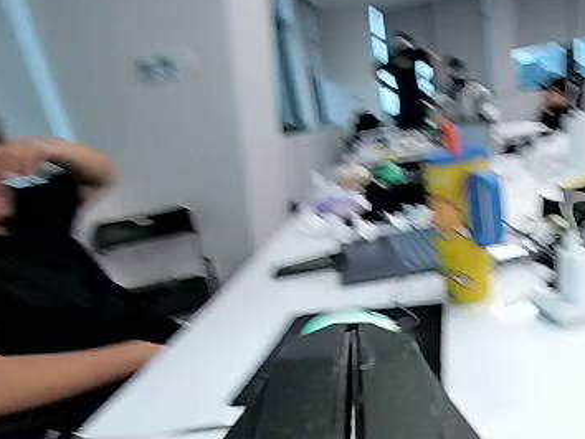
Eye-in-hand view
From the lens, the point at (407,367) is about 0.073 meters away.
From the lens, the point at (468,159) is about 0.649 meters away.
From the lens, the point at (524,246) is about 0.868 meters away.
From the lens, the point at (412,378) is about 0.070 meters away.
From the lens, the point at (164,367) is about 0.688 meters away.
